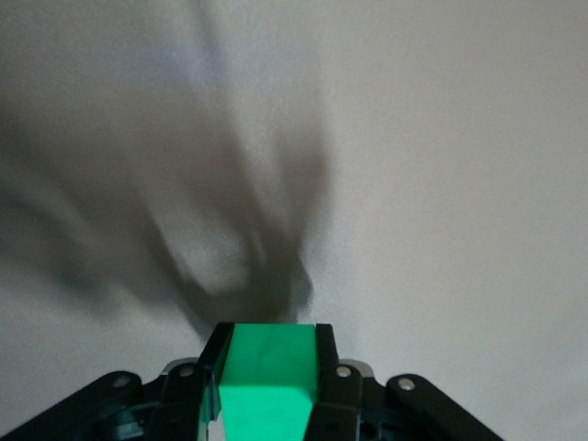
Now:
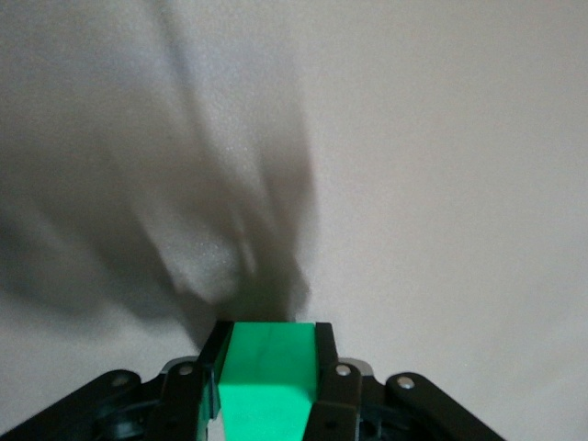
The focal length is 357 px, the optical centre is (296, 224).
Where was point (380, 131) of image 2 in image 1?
[389, 218]
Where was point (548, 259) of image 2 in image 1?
[560, 317]
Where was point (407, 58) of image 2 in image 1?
[412, 161]
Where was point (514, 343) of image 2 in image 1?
[528, 392]
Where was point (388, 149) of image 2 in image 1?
[396, 231]
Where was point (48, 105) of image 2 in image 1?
[122, 213]
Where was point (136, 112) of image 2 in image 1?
[186, 214]
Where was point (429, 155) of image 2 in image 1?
[435, 234]
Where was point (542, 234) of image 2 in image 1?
[552, 296]
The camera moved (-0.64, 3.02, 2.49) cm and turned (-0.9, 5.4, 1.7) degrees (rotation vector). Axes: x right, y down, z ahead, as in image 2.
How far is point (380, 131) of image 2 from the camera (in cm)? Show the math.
Same point in image 1: (389, 218)
Lens distortion: small
With the camera's turn undone = (389, 218) rotated by (0.9, -5.4, -1.7) degrees = (354, 210)
Disparity in y = 210 − 131 = 79 px
Pixels from centre = 210 − 224 = -14 px
Depth = (focal length × move down − pixels from centre × move ahead) / disparity = (357 × 3.02 − (-14) × 2.49) / 79 = (1078.14 − (-34.86)) / 79 = 1113 / 79 = 14.1 cm
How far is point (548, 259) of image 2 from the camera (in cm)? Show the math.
Same point in image 1: (560, 317)
Lens distortion: small
With the camera's turn undone = (560, 317) rotated by (0.9, -5.4, -1.7) degrees = (513, 299)
Disparity in y = 299 − 259 = 40 px
Pixels from centre = 299 − 224 = 75 px
Depth = (focal length × move down − pixels from centre × move ahead) / disparity = (357 × 3.02 − 75 × 2.49) / 40 = (1078.14 − 186.75) / 40 = 891.39 / 40 = 22.3 cm
